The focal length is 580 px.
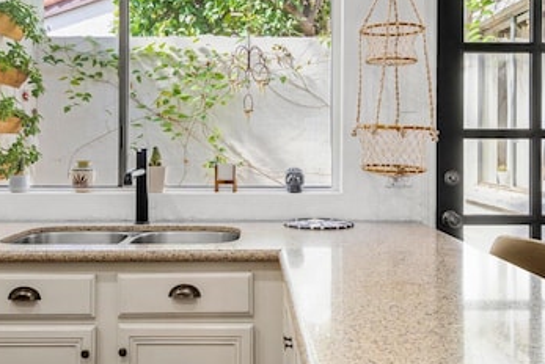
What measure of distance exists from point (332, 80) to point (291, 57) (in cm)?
23

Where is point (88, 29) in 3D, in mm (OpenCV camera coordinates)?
(-862, -718, 2660)

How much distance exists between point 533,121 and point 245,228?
132 centimetres

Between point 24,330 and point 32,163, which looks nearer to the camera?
point 24,330

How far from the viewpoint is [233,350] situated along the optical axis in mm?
1891

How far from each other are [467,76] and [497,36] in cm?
21

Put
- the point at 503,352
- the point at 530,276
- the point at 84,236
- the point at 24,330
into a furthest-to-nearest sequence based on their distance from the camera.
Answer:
the point at 84,236 → the point at 24,330 → the point at 530,276 → the point at 503,352

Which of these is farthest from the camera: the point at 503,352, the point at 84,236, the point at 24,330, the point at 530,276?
the point at 84,236

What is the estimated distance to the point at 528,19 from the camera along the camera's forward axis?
98.3 inches

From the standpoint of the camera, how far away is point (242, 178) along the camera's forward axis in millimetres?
2707

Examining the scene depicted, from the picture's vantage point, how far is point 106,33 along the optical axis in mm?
2656

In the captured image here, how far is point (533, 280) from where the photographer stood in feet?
4.67

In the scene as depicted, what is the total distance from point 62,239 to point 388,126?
1421 millimetres

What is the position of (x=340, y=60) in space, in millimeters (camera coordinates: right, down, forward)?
(297, -541, 2555)

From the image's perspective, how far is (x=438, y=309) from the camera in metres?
1.18

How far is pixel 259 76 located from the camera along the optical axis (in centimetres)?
269

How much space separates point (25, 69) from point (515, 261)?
2.23 metres

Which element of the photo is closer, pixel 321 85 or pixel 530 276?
pixel 530 276

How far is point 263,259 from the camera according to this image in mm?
1889

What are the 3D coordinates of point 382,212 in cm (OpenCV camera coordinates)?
(48, 13, 255)

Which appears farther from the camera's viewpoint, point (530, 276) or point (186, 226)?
point (186, 226)

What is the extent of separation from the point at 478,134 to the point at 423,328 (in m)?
1.68

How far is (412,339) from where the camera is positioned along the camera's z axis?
0.98 m
